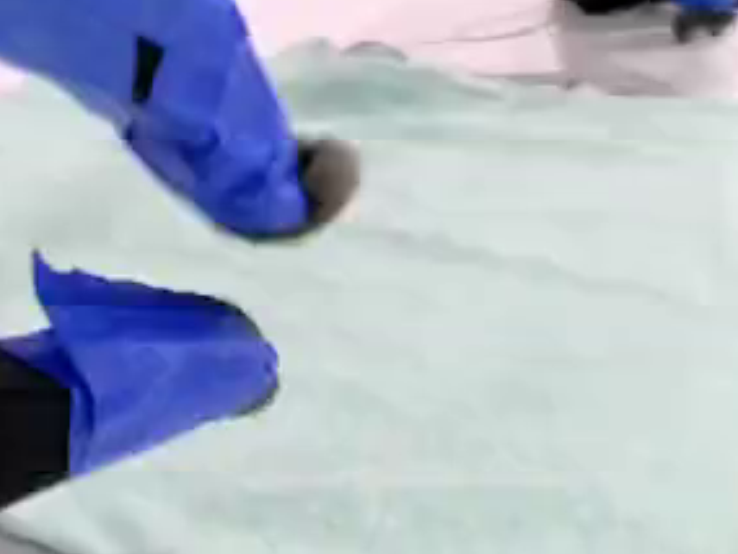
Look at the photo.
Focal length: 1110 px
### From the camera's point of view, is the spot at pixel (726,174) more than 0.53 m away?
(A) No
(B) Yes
A

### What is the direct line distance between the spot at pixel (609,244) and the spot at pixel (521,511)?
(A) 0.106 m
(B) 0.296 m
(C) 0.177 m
A

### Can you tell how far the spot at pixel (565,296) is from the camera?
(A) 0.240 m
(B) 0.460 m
A

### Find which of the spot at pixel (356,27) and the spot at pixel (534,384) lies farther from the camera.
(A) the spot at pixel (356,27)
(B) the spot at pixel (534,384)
A

